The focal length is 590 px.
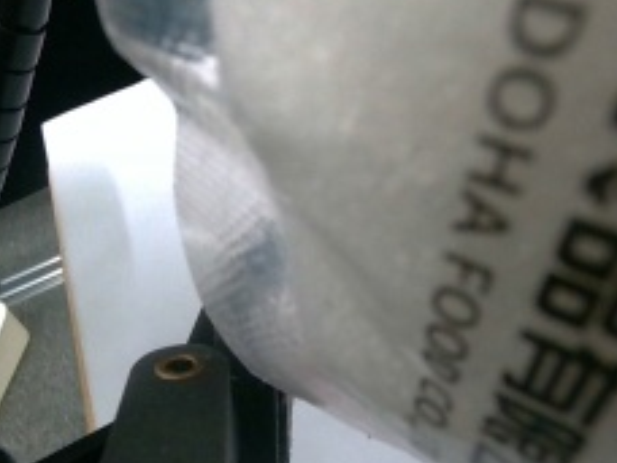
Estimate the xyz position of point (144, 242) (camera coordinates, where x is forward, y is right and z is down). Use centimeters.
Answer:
(29.0, -7.9, 0.5)

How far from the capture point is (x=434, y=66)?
0.043m

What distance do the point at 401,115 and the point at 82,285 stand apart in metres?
0.263

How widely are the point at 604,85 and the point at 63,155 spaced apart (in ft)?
1.155

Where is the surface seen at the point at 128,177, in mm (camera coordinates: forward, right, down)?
(323, -97, -29)

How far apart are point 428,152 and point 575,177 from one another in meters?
0.011

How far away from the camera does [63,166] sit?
1.121 ft

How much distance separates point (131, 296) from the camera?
27.0 cm

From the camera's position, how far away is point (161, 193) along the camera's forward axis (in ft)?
1.017

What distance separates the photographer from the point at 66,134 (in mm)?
360

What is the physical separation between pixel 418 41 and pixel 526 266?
19 mm

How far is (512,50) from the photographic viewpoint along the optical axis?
39mm

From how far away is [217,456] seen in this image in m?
0.068

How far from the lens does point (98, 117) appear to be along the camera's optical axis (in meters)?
0.363

